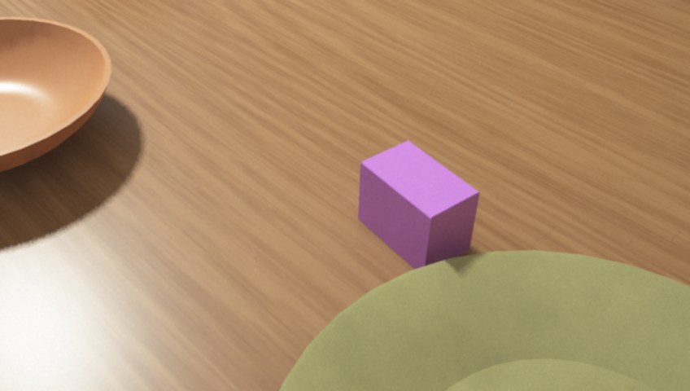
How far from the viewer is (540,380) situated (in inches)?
11.25

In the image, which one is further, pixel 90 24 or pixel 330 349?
pixel 90 24

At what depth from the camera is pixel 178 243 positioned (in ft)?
1.130

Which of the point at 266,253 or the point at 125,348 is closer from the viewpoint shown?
the point at 125,348

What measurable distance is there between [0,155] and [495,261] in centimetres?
23.0

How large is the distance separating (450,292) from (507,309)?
0.024 m

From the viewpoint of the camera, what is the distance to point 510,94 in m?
0.449

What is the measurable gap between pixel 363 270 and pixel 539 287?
3.05 inches

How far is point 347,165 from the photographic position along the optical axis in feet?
1.286

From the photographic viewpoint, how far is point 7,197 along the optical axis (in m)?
0.367

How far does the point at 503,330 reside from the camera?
298 mm

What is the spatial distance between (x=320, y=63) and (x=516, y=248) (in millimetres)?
193

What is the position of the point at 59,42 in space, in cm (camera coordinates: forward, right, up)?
(43.8, -16.9, 9.1)

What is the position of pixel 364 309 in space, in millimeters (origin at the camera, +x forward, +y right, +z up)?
(293, 8, -45)

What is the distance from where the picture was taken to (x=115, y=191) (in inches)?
14.66

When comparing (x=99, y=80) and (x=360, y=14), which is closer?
(x=99, y=80)

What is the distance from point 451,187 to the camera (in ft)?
1.063
